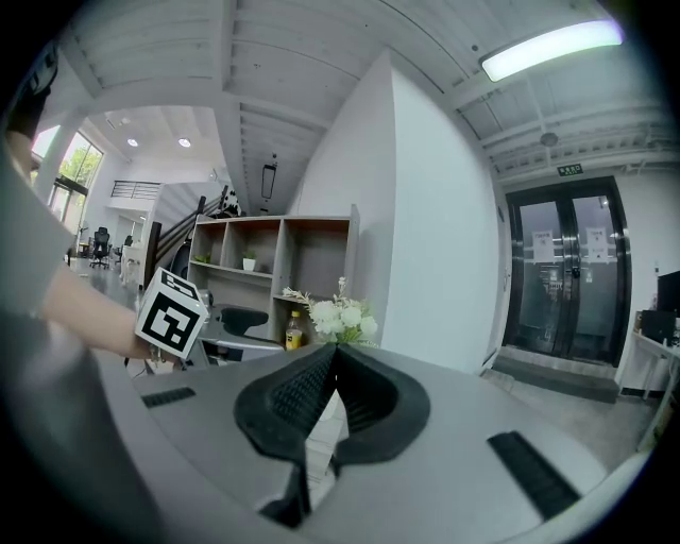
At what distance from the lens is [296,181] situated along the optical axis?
296.7cm

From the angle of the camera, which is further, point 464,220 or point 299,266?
point 464,220

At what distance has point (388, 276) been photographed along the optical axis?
509mm

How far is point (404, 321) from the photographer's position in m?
0.53

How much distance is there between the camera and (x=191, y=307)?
5.20 inches

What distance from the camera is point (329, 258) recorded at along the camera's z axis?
63.6cm

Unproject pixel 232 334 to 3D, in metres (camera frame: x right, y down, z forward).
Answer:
(-0.139, 0.087, 0.177)

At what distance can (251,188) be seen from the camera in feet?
10.84

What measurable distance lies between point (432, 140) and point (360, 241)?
0.71 m

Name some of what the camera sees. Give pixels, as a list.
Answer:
- flowers [340,316]

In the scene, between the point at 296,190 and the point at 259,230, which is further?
the point at 296,190

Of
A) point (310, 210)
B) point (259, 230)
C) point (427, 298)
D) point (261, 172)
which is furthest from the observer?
point (261, 172)

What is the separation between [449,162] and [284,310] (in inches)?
46.36

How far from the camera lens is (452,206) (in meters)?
0.70

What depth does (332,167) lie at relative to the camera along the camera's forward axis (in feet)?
3.92

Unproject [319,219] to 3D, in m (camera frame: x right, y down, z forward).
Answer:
(-0.068, -0.162, 0.524)

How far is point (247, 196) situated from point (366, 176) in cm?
418.0

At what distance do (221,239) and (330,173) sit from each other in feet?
3.07
